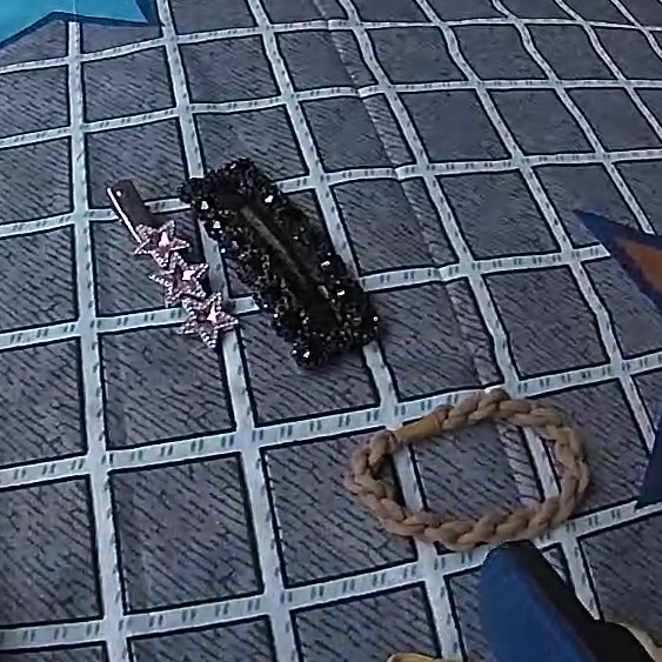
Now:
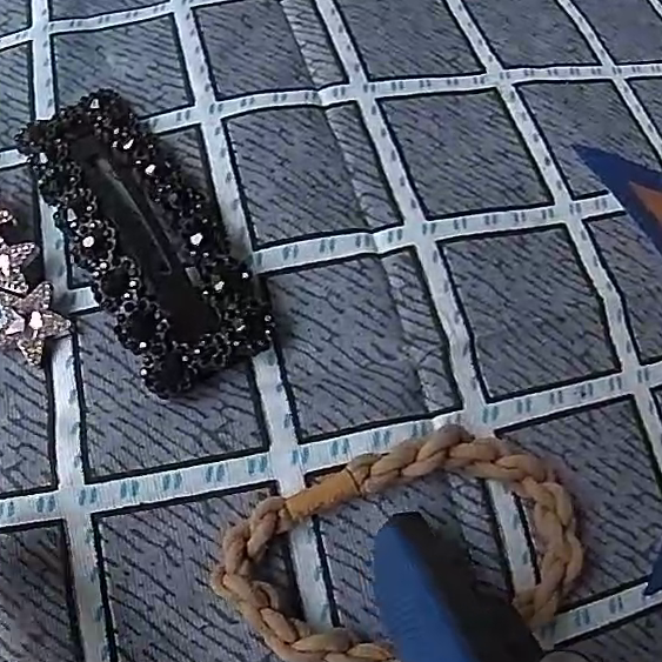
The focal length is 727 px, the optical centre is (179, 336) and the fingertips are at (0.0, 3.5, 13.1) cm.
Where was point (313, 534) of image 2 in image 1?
[410, 460]
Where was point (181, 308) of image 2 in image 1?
[317, 311]
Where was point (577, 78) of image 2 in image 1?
[577, 162]
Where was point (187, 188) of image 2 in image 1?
[314, 232]
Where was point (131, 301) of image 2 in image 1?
[283, 306]
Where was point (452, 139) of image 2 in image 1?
[489, 205]
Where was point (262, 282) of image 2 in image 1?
[367, 298]
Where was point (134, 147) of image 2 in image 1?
[272, 202]
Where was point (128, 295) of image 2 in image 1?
[281, 302]
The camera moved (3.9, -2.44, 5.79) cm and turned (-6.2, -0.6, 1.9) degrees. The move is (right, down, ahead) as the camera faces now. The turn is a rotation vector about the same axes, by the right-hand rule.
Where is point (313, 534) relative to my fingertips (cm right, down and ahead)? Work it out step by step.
Same point in image 1: (410, 460)
Lens distortion: small
Corrected for the turn = (410, 460) rotated by (6.2, 0.6, -1.9) degrees = (418, 373)
Shift in y = 373 - 534 = -161 px
Pixels from centre = 373 - 336 = 37 px
Depth = (focal length * move down - pixels from centre * move ahead) / shift = (727 * (-2.44) - 37 * 5.79) / (-161) = (-1773.88 - 214.23) / (-161) = -1988.11 / (-161) = 12.3 cm
Right of the camera ~ 2.4 cm
Down from the camera ~ 3.5 cm
Offset = (right, down, depth) - fingertips = (2.4, 3.5, 12.3) - (0.0, 3.5, 13.1) = (2.4, 0.0, -0.8) cm
If I closed now, would that point be between the fingertips? maybe
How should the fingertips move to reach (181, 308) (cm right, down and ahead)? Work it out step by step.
Same point in image 1: (317, 311)
Lens distortion: small
Corrected for the turn = (317, 311) rotated by (6.2, 0.6, -1.9) degrees = (324, 227)
Shift in x = 324 - 181 = 143 px
Pixels from centre = 324 - 179 = 145 px
Depth = (focal length * move right - pixels from centre * move ahead) / shift = (727 * 3.9 - 145 * 5.79) / 143 = (2835.3 - 839.55) / 143 = 1995.75 / 143 = 14.0 cm
Right of the camera = (x - centre x) * depth / focal length = (181 - 179) * 14.0 / 727 = 0.0 cm
Down from the camera = (y - centre y) * depth / focal length = (308 - 336) * 14.0 / 727 = -0.5 cm
Offset = (right, down, depth) - fingertips = (0.0, -0.5, 14.0) - (0.0, 3.5, 13.1) = (0.0, -4.0, 0.9) cm
If I closed now, would that point be between the fingertips? no
